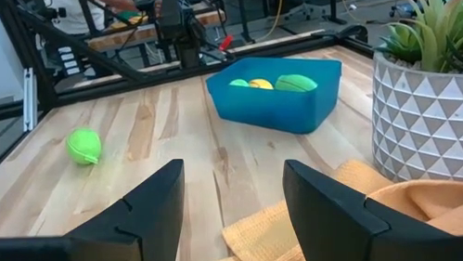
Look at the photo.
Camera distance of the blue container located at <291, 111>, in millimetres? Roughly 407 millimetres from the viewpoint.
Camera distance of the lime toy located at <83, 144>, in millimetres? Roughly 455 millimetres from the viewpoint.
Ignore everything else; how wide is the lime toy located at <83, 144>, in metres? My estimate is 0.048 metres.
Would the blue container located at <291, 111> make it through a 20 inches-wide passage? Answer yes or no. yes
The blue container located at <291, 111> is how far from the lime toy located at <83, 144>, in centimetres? The distance is about 31.0 centimetres.
